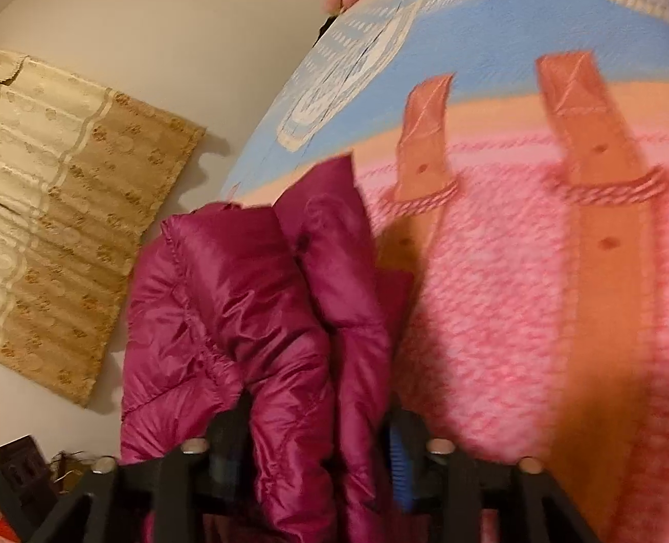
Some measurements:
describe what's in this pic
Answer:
A black gripper is at a shiny magenta puffer garment, with a printed pink, blue and orange surface behind it and a gold patterned cloth hanging on a pale wall.
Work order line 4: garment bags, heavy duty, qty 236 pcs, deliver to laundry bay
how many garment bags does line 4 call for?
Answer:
Line 4 calls for 236 pcs.
Distance of point (87, 281) from the lens?
Answer:
Depth: 109.5 cm.
distance camera point (146, 211)
Answer:
125.6 cm or so.
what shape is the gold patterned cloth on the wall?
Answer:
Roughly rectangular
the depth at the jacket seen at (235, 301)?
Answer:
11.3 cm.
